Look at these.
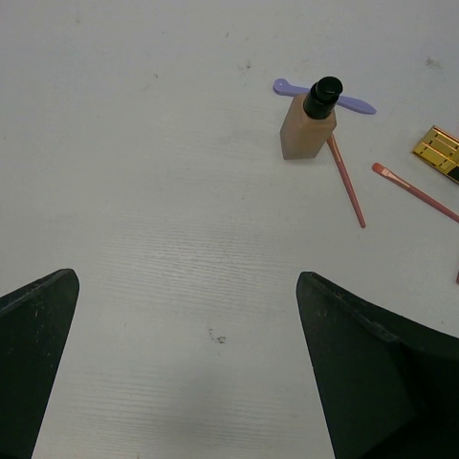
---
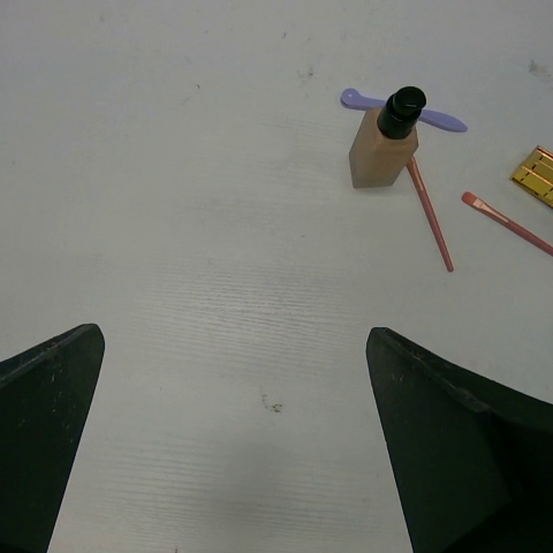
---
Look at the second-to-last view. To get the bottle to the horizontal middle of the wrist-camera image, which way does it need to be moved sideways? left
